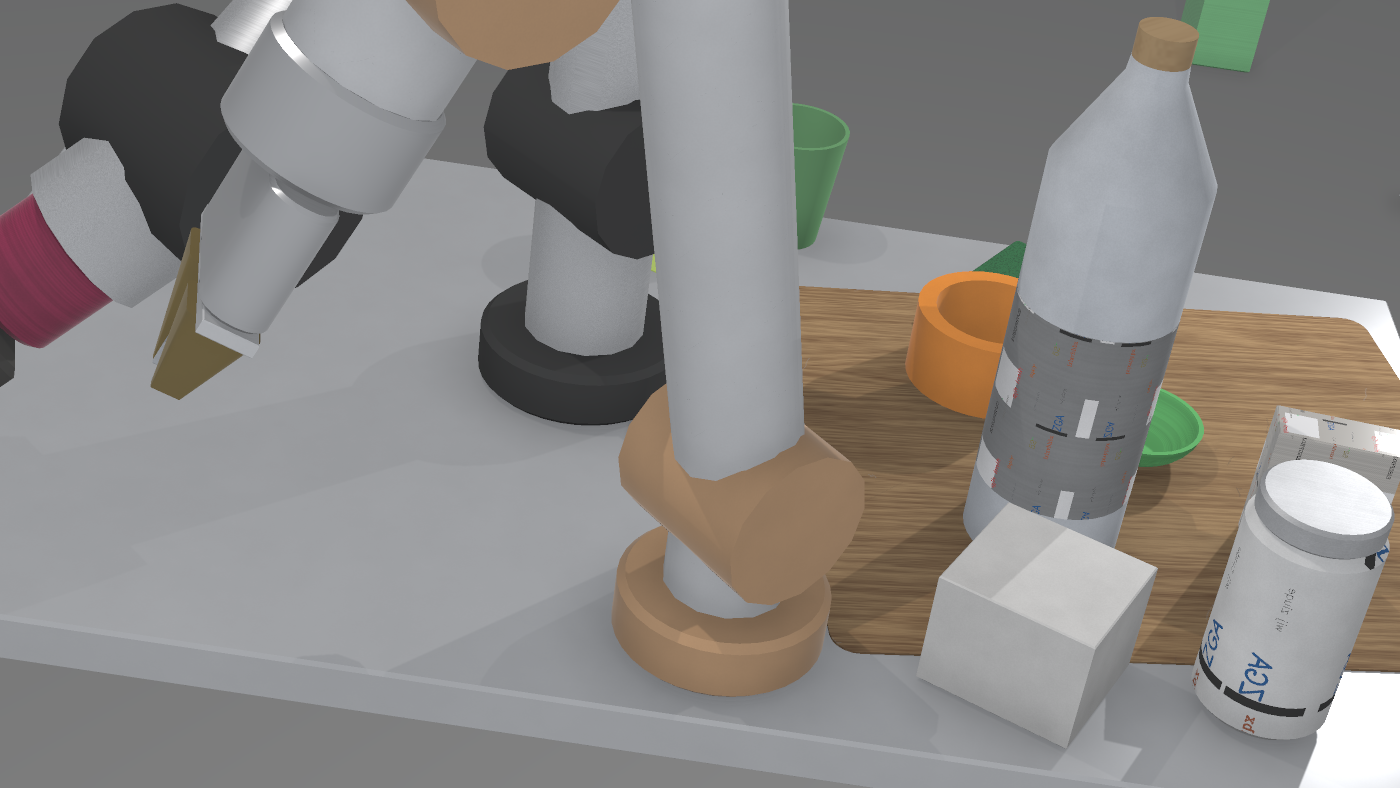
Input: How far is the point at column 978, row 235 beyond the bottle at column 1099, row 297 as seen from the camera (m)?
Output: 2.44
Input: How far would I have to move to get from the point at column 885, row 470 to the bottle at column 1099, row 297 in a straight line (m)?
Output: 0.21
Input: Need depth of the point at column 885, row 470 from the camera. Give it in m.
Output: 1.26
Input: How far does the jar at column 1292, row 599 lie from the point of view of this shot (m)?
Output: 1.04
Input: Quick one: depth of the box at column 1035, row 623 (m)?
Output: 1.05
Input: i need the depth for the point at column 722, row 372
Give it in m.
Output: 0.98
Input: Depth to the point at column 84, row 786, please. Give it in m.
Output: 2.26
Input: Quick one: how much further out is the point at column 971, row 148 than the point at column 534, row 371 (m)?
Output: 2.56
